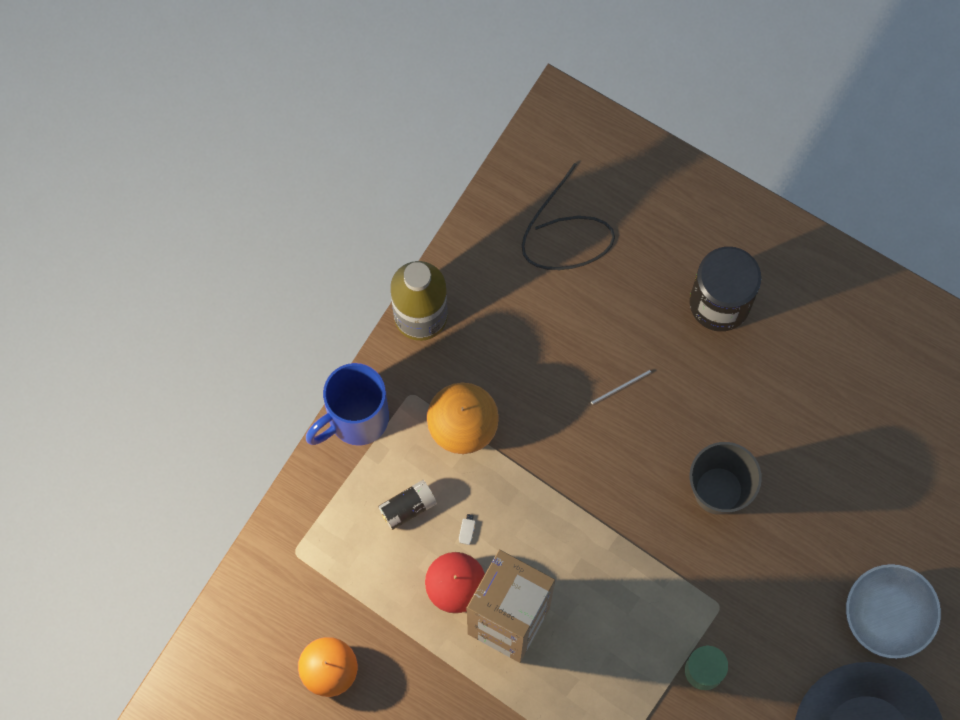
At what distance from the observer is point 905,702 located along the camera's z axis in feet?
8.367

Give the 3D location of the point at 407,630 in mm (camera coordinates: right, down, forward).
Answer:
(-84, 313, 2579)

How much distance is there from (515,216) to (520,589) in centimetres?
53.1

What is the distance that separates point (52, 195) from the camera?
336.0cm

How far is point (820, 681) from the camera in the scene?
2550 millimetres

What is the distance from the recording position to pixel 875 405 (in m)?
2.652

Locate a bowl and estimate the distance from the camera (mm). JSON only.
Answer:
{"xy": [893, 611], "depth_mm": 2583}

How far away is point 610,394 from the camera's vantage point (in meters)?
2.652

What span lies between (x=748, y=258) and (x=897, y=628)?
46.1 cm

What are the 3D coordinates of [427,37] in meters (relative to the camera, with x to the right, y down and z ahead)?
(-0.081, -0.496, 3.427)

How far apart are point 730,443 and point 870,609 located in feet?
0.836

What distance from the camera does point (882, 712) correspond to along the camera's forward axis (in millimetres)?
2552

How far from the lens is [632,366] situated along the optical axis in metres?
2.664

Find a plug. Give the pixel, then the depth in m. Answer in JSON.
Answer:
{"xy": [467, 530], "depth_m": 2.603}

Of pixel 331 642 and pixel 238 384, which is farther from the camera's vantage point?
pixel 238 384

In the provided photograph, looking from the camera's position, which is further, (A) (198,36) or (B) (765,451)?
(A) (198,36)

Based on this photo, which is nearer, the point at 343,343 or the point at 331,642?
the point at 331,642

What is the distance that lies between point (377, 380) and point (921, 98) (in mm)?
1227

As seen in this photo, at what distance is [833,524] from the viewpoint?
8.576ft
